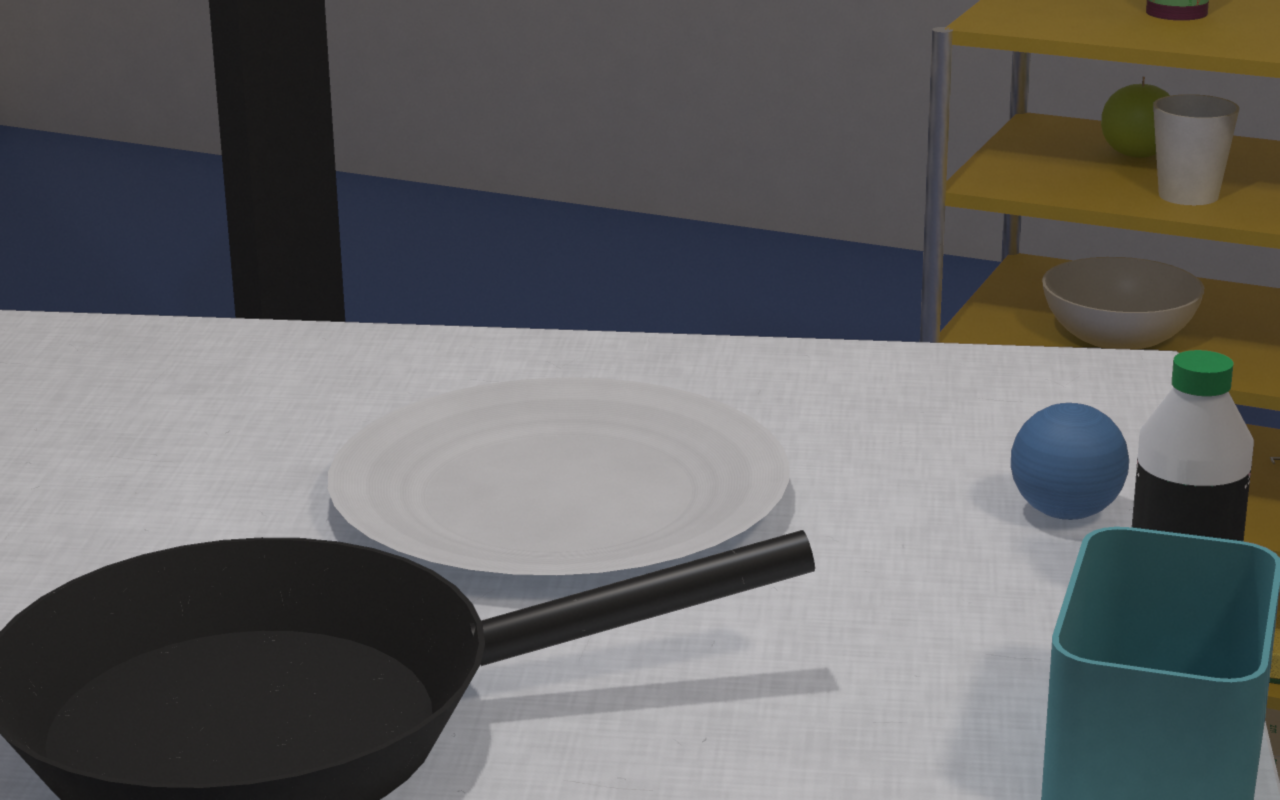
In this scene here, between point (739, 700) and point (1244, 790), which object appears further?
point (739, 700)

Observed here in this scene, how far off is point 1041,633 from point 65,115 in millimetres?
4196

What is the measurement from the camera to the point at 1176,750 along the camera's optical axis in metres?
1.037

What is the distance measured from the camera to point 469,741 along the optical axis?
3.741 ft

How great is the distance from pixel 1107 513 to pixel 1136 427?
126 millimetres

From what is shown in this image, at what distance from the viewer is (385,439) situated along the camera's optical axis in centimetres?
142.6

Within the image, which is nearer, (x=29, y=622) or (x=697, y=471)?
(x=29, y=622)

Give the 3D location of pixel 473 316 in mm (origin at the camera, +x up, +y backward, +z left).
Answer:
(145, -4104, 289)

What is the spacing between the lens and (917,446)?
144.6cm

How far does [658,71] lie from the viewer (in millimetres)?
4472

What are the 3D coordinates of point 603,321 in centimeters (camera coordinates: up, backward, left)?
(13.5, -407.6, 6.3)

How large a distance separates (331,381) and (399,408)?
0.106m

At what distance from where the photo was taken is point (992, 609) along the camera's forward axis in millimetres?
1256

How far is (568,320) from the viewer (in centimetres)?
408.2

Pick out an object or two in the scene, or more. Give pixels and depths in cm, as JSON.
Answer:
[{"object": "bin", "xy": [1165, 628], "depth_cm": 116.6}]

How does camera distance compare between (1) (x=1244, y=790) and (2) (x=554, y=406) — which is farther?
(2) (x=554, y=406)

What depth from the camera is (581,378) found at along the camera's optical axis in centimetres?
150.0

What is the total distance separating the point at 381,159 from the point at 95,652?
367.0cm
